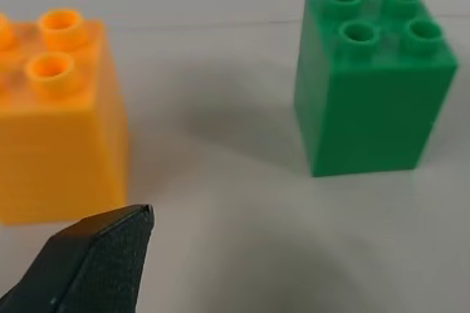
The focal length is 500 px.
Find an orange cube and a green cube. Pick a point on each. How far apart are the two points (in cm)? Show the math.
Orange cube: at (32, 116), depth ≈ 10.4 cm
Green cube: at (373, 79), depth ≈ 12.2 cm
Offset in the image plane ≈ 7.6 cm
Depth offset = 12.2 - 10.4 = 1.8 cm
Distance = √(offset in the image plane² + depth offset²) = √(7.6² + 1.8²) = 7.8 cm
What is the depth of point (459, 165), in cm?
14.7
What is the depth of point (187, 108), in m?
0.16
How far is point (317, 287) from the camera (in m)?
0.12
